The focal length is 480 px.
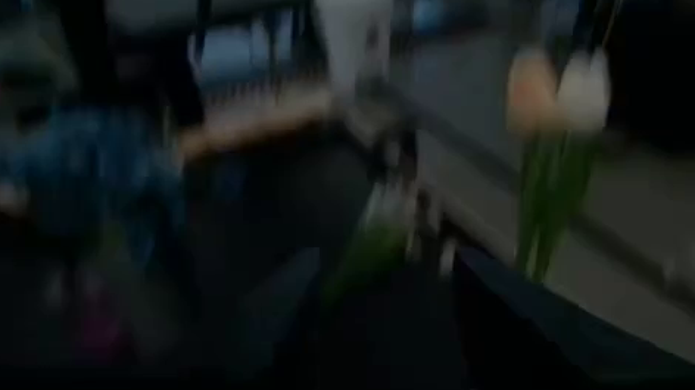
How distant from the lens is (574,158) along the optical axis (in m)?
0.300

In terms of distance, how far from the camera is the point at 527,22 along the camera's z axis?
3.613 m

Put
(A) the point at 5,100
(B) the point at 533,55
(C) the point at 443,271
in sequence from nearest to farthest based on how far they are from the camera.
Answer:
1. (C) the point at 443,271
2. (A) the point at 5,100
3. (B) the point at 533,55

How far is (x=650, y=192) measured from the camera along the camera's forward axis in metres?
1.924

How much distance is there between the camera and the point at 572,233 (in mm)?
1779

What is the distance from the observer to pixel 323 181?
75.7 centimetres

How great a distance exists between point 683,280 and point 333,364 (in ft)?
5.064

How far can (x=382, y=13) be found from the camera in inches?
104.82

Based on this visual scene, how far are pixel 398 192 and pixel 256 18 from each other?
707 millimetres

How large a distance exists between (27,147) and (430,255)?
442 mm

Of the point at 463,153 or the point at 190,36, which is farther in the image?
the point at 463,153

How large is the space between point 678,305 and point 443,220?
4.202 ft

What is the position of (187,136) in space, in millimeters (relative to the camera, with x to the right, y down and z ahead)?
(-305, -113, 907)

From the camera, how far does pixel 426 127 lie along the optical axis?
2.497 metres

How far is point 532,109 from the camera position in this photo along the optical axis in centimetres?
30.5

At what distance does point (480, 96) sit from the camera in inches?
106.95

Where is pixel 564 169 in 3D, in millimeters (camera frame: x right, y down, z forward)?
(139, -16, 304)

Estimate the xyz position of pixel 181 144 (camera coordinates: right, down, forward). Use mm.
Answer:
(-303, -92, 870)

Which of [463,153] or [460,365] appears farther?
[463,153]

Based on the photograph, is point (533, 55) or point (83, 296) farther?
point (533, 55)

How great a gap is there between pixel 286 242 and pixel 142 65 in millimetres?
632

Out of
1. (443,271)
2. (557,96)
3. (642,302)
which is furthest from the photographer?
(642,302)

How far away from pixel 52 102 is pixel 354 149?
60.5 centimetres
